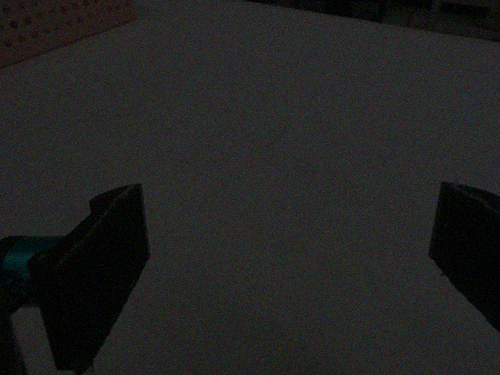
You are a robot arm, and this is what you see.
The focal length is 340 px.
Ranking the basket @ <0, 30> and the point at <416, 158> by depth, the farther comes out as the basket @ <0, 30>.
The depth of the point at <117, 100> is 31.4 cm.
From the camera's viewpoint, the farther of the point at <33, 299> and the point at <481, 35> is the point at <481, 35>.
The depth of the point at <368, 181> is 21.7 cm.
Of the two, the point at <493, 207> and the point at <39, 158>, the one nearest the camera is the point at <493, 207>.
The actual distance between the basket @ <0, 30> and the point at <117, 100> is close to 18.3 cm.
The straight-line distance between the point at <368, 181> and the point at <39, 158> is 23.7 cm.
